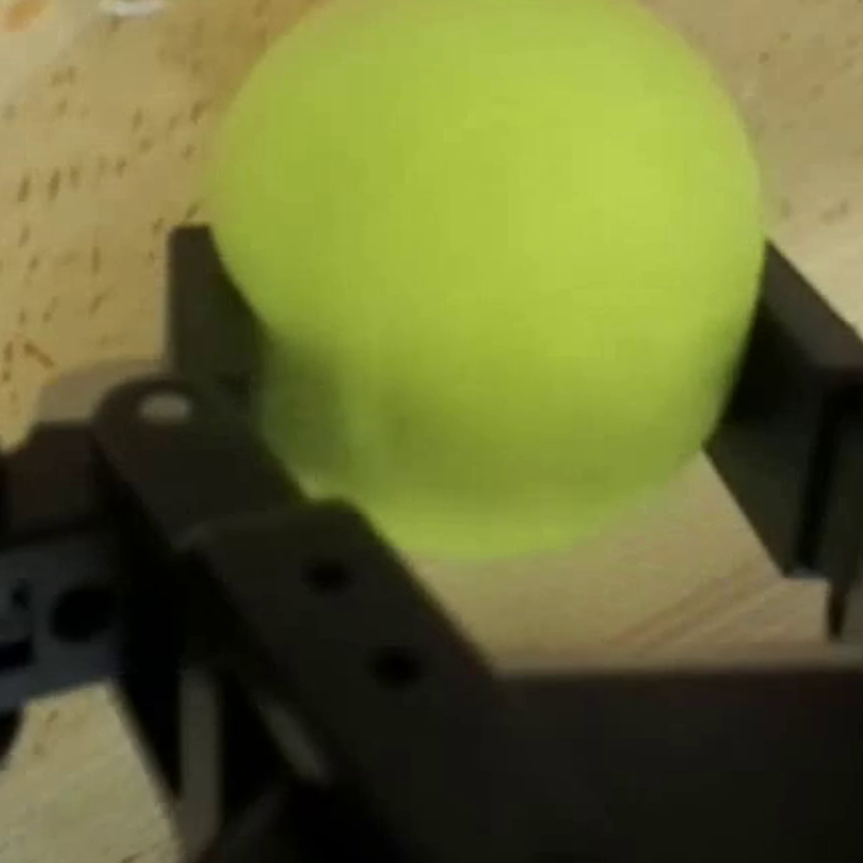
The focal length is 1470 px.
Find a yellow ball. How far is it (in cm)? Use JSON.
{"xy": [486, 175], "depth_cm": 14.0}
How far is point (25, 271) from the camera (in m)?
0.197
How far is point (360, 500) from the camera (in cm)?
15.0
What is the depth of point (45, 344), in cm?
20.3
